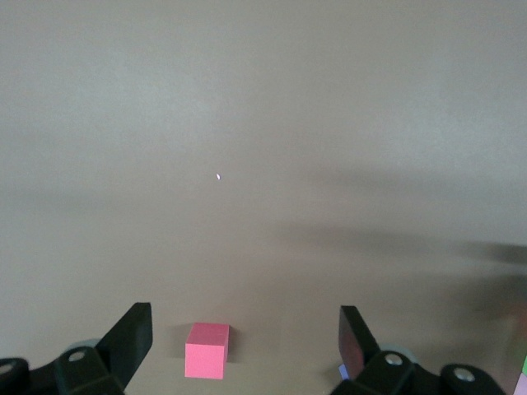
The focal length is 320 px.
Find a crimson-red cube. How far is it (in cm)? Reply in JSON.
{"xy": [207, 350], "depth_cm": 49.0}
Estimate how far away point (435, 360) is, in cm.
55.8
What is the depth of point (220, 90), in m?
0.469
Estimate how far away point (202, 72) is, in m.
0.463
